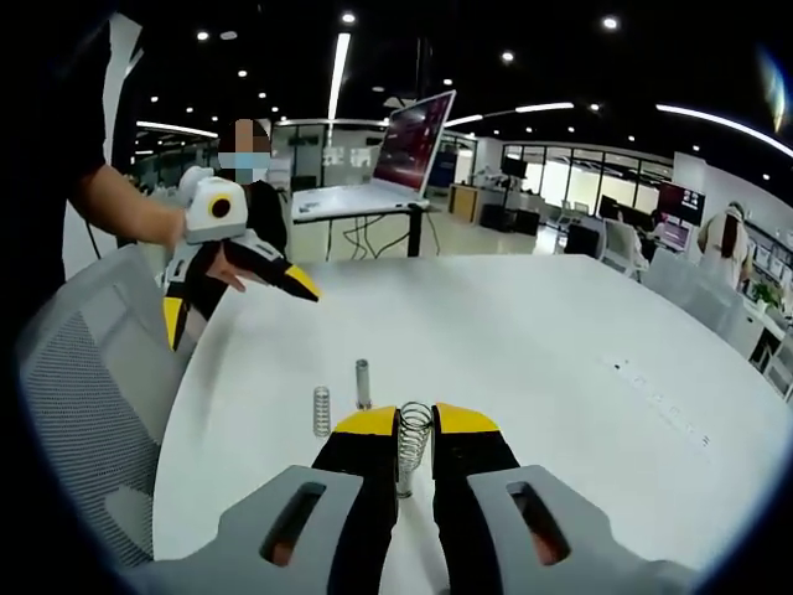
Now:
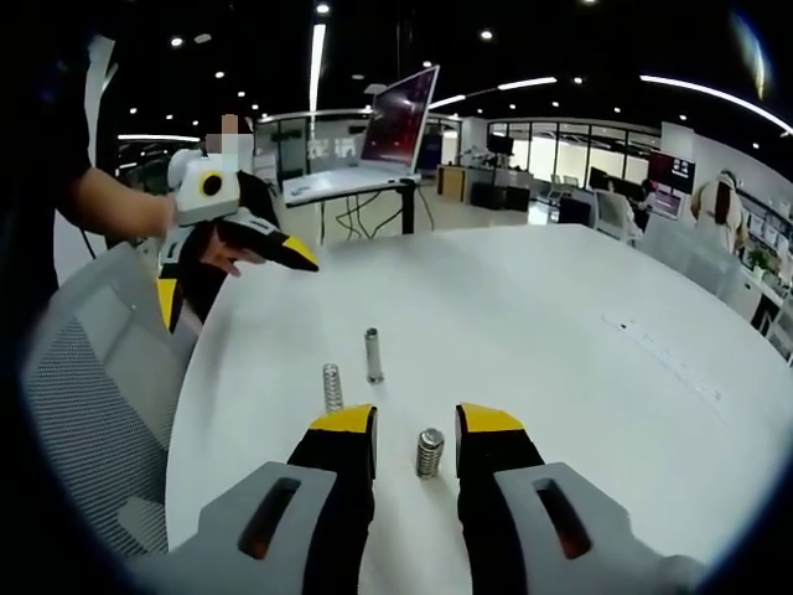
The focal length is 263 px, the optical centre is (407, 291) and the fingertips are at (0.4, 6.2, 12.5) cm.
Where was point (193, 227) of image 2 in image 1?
[201, 245]
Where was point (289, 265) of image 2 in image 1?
[290, 292]
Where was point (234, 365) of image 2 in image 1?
[232, 372]
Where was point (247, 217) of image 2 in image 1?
[253, 240]
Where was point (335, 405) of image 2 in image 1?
[322, 426]
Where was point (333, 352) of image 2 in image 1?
[327, 373]
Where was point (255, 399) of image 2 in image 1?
[249, 411]
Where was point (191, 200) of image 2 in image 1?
[200, 219]
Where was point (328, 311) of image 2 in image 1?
[326, 332]
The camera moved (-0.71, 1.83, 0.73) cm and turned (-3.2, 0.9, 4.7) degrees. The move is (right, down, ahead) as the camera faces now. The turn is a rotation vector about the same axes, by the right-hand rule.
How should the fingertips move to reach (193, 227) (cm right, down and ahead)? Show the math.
Match in image 1: (201, 245)
Lens distortion: too large to triangulate
Depth ≈ 19.9 cm
Right of the camera ≈ -22.1 cm
Down from the camera ≈ -6.6 cm
Offset = (right, down, depth) − fingertips = (-22.1, -6.6, 19.9) − (0.4, 6.2, 12.5) = (-22.5, -12.8, 7.4) cm
Between the fingers? no
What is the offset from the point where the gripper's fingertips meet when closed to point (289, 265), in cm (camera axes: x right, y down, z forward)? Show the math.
Match in image 1: (290, 292)
Lens distortion: too large to triangulate
Depth ≈ 25.4 cm
Right of the camera ≈ -12.4 cm
Down from the camera ≈ -2.7 cm
Offset = (right, down, depth) − fingertips = (-12.4, -2.7, 25.4) − (0.4, 6.2, 12.5) = (-12.8, -8.9, 12.9) cm
Between the fingers? no
